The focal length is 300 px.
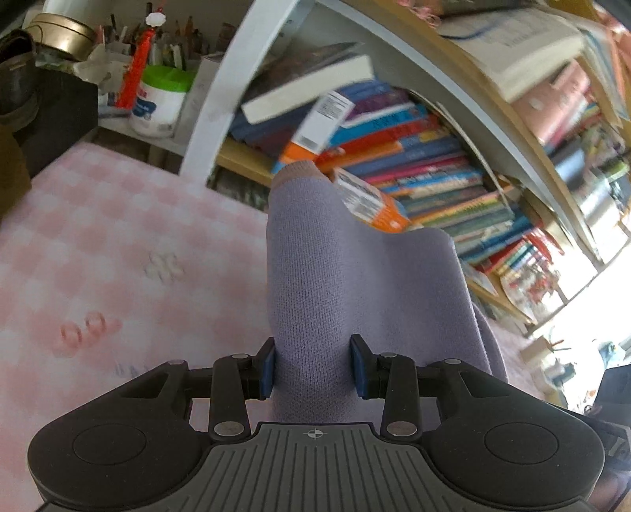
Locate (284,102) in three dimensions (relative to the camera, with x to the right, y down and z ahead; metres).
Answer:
(-0.035, -0.190, 0.290)

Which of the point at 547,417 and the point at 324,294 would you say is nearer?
the point at 547,417

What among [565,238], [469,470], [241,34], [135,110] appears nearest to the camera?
[469,470]

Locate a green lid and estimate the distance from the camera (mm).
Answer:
(168, 78), 315 mm

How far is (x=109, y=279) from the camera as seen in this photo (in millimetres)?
210

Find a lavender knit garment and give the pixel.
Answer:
[355, 284]

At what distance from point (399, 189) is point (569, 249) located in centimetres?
55.6

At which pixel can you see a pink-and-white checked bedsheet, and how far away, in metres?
(118, 244), 0.235 metres

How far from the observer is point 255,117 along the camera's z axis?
0.958ft

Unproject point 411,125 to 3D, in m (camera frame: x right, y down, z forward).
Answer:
(0.145, -0.226, 0.396)

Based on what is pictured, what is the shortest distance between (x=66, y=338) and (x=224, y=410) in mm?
188

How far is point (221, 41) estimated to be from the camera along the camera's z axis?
38.6 centimetres

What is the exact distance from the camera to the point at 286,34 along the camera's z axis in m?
0.424

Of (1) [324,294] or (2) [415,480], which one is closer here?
(2) [415,480]

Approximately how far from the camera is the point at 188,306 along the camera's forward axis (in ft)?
0.792

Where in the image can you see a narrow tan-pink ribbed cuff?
(296, 171)

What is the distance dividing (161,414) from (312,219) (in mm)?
119

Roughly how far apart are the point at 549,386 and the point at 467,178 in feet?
1.796

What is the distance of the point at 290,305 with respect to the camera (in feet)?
0.435

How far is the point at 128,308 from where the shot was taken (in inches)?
8.09

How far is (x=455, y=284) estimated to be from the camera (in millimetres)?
183
